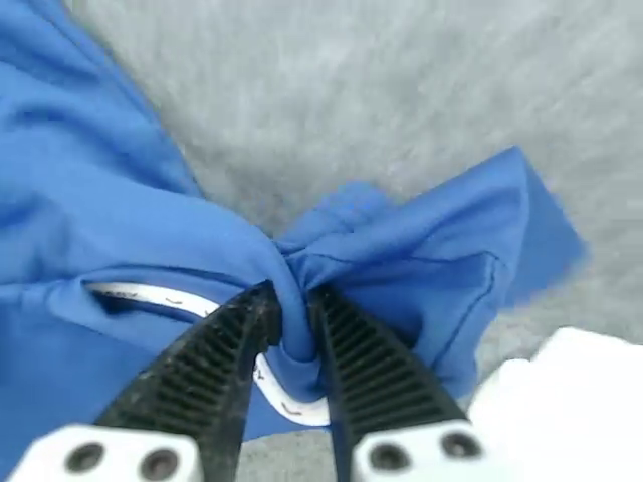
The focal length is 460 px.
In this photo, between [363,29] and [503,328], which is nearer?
[363,29]

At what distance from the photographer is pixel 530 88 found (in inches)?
5.49

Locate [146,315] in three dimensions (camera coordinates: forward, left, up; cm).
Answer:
(16.7, 6.2, -3.0)

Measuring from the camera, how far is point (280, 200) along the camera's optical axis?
153mm

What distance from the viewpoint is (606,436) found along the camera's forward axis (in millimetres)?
190

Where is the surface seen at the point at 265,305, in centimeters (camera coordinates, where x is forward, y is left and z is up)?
(12.4, 1.4, -2.0)

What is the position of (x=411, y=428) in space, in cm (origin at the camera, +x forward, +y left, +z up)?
(8.2, -1.7, -3.5)

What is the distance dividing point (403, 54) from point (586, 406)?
0.15 metres

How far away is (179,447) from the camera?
2.85 inches

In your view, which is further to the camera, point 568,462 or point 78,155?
point 568,462

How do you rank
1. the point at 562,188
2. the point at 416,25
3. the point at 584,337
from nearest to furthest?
the point at 416,25 < the point at 562,188 < the point at 584,337

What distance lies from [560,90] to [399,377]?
0.339ft

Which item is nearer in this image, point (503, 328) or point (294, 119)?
point (294, 119)

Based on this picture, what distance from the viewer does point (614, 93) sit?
14.0cm

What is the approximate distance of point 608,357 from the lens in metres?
0.17

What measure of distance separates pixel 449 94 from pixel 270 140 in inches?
2.25

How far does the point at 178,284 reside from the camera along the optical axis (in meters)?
0.16

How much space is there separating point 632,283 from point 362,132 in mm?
118

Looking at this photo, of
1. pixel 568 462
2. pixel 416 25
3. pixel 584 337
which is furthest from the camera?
pixel 568 462

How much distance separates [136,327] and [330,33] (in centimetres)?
12.0

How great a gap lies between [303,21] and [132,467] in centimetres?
11.7

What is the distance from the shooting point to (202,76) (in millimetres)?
137

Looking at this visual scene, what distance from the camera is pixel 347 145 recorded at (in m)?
0.15
